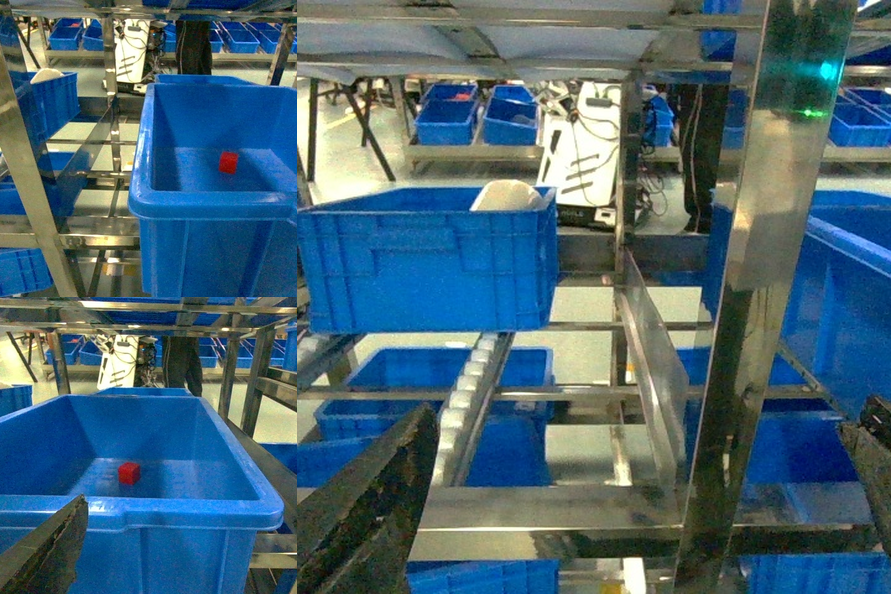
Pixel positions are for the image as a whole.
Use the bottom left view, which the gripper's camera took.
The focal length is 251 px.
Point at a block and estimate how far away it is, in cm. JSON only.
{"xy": [128, 473], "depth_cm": 53.8}
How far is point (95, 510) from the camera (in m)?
0.176
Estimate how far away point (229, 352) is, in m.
0.958
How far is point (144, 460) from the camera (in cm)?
66.7
